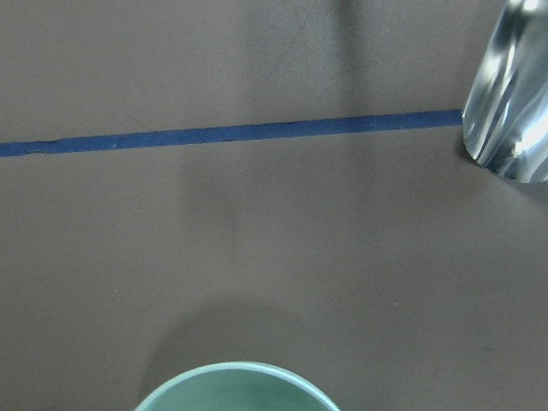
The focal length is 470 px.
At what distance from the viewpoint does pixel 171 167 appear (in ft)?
1.015

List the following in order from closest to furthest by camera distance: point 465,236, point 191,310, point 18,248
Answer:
point 465,236, point 191,310, point 18,248

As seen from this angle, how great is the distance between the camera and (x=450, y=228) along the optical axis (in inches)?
11.03

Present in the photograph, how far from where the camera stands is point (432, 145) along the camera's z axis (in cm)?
28.5

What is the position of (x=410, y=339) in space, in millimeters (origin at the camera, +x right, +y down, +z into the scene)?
(81, 80, 279)

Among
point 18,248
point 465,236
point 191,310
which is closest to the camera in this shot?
point 465,236

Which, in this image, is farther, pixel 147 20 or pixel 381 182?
pixel 147 20

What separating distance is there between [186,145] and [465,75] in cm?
18.2

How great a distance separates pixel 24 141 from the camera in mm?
326

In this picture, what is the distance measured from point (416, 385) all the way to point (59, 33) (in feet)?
1.082

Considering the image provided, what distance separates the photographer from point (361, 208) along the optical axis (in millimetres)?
289

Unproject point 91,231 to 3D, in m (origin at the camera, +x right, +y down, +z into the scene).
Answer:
(-0.120, 0.017, 0.314)

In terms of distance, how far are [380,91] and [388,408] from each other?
0.631ft

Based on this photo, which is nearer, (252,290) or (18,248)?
(252,290)

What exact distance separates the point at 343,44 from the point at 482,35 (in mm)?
86

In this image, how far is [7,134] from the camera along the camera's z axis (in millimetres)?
329

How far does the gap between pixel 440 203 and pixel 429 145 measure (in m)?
0.037

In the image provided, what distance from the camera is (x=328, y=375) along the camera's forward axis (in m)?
0.285

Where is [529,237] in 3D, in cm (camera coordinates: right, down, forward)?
(15.1, 1.9, 27.3)

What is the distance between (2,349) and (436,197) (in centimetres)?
29.7

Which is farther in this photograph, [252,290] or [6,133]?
[6,133]

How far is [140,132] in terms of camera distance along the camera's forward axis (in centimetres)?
31.4

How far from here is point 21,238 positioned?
32.1cm
